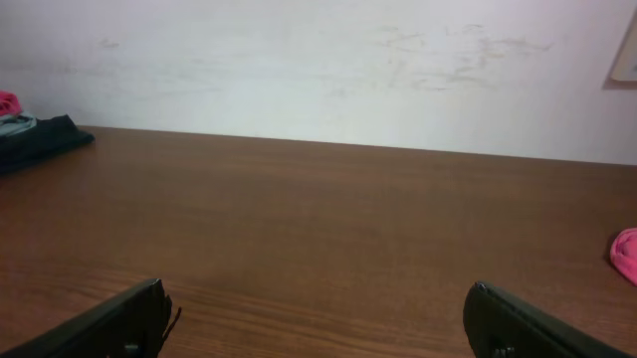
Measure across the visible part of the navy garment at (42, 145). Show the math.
Real size ≈ 6.2 cm
Opposite edges: (35, 126), (48, 158)
Size in pixels = √((48 − 35)² + (158 − 126)²) = 35 px
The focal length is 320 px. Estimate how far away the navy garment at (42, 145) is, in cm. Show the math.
Depth = focal length × real size ÷ size in pixels = 320 × 6.2 ÷ 35 = 56.7 cm
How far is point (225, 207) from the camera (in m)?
0.439
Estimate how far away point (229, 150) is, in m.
0.601
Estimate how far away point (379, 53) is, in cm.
53.8
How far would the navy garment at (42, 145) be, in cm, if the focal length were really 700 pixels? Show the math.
Depth = focal length × real size ÷ size in pixels = 700 × 6.2 ÷ 35 = 124.0 cm
